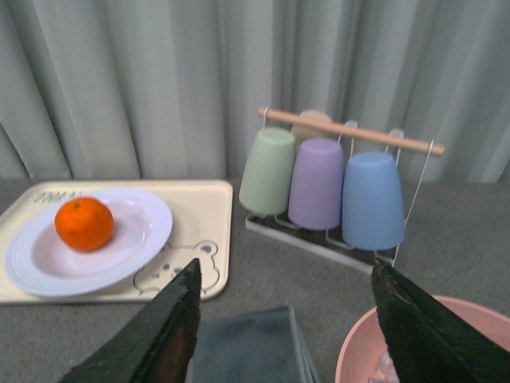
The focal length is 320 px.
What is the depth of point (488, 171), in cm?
66.0
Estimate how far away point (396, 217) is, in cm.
39.0
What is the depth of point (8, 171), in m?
0.645
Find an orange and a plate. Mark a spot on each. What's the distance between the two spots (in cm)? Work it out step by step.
Orange: at (84, 219), depth ≈ 43.9 cm
Plate: at (41, 265), depth ≈ 43.5 cm
Difference across the image ≈ 8.5 cm
Depth difference = 43.9 - 43.5 = 0.4 cm
Straight-line distance = √(difference across the image² + depth difference²) = √(8.5² + 0.4²) = 8.5 cm
